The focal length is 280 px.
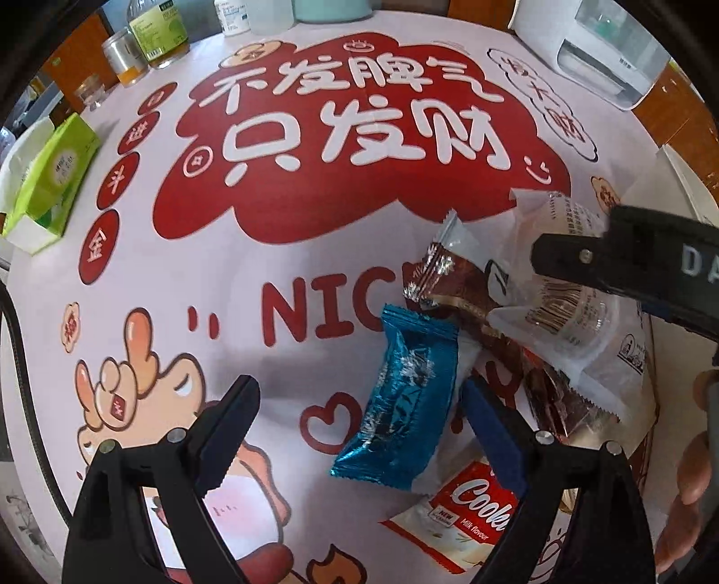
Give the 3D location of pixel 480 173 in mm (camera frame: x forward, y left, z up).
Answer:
(154, -81, 87)

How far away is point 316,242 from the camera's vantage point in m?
0.140

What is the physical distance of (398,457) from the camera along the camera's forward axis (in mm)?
97

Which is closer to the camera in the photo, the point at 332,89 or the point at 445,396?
the point at 445,396

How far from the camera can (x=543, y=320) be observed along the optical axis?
88mm

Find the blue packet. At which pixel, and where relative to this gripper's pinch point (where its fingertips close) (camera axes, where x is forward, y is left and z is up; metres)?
(398,400), offset (-0.027, -0.016, -0.003)

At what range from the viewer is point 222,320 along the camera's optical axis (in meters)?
0.129

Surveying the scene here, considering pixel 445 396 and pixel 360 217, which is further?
pixel 360 217

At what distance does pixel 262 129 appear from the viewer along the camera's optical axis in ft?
0.530

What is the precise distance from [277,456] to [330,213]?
0.128 metres

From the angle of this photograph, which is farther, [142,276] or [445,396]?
[142,276]

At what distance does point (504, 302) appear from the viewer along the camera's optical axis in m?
0.118

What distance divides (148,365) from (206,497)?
81 mm

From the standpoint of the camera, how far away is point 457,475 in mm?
103

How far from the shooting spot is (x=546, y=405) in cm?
10.6

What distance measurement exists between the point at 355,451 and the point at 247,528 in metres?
0.085

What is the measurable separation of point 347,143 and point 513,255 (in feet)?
0.404

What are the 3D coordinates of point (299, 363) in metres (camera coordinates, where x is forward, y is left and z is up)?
(0.125, 0.027, -0.027)
